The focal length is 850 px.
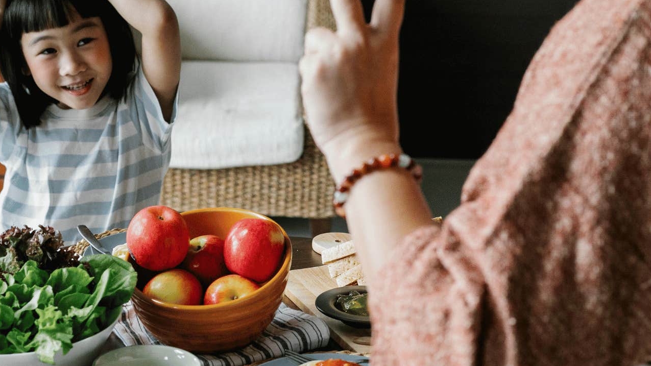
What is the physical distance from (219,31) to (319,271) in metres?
2.05

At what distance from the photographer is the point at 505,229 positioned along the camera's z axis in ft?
1.64

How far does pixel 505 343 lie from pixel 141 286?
0.73 m

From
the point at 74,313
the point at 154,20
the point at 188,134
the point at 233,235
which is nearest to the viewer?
the point at 74,313

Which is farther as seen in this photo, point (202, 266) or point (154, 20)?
point (154, 20)

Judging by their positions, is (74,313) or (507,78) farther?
(507,78)

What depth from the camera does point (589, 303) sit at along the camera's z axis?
1.63 feet

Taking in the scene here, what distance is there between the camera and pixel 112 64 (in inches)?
67.9

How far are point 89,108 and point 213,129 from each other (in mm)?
1012

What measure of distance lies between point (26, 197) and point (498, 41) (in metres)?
2.65

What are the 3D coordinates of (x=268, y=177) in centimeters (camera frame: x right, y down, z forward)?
(-19, -2, 283)

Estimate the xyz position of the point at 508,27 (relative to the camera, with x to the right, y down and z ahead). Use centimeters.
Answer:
(83, -71, 388)

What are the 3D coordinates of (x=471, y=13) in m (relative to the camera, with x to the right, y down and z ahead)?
(0.66, -0.77, 3.85)

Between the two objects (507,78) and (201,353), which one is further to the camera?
(507,78)

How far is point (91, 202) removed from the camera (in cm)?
174

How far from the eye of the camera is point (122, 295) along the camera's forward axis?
1.04 metres

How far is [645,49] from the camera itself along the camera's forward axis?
0.49 m

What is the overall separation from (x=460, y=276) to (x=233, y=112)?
235cm

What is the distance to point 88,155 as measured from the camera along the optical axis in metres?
1.74

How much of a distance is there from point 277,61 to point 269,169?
700mm

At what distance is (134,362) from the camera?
3.33 ft

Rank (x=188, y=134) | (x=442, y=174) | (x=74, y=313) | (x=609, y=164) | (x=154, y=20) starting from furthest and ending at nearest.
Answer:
(x=442, y=174)
(x=188, y=134)
(x=154, y=20)
(x=74, y=313)
(x=609, y=164)

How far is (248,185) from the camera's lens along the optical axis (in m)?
2.84
